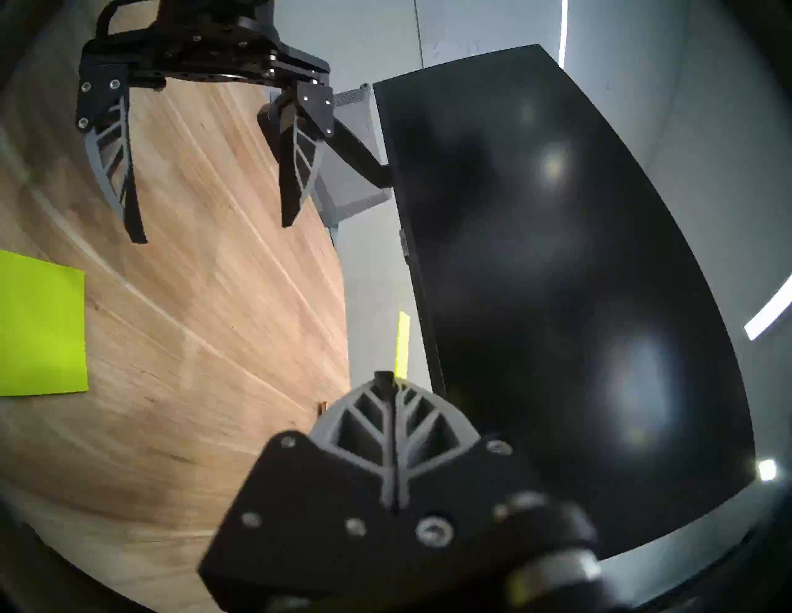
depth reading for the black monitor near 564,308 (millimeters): 330
